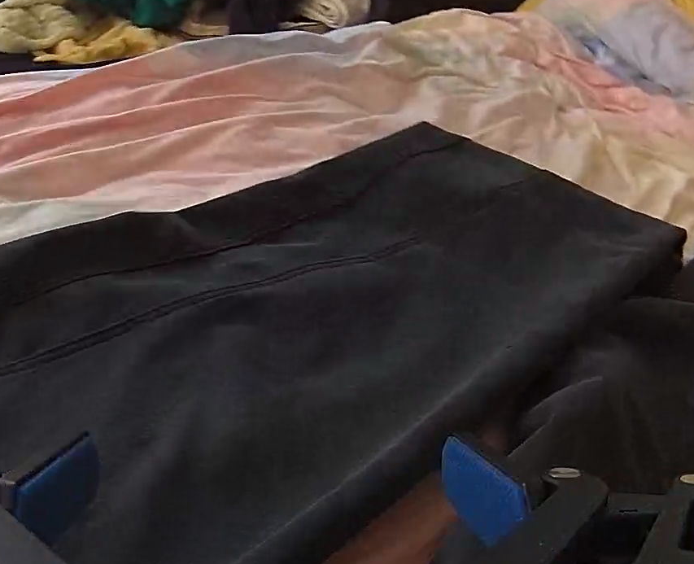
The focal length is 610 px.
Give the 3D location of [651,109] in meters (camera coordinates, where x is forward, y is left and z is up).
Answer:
(0.858, -0.492, 0.272)

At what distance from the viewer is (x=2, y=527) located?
72mm

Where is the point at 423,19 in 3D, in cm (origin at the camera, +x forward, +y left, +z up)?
(102.3, -14.7, 47.2)

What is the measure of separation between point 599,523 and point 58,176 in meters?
0.530

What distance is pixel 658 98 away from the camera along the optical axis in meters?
0.914

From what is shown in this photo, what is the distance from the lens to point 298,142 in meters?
0.618

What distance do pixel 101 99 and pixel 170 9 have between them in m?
0.843

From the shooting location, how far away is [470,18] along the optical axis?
3.374 ft

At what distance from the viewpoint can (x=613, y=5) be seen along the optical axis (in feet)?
3.463

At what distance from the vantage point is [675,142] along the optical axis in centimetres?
79.6

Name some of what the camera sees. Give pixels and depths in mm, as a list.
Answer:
- pastel bed cover (71, 151): 540 mm

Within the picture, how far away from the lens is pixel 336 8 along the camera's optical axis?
4.559 ft

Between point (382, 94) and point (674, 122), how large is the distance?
0.483 m

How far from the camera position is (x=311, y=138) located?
0.625m
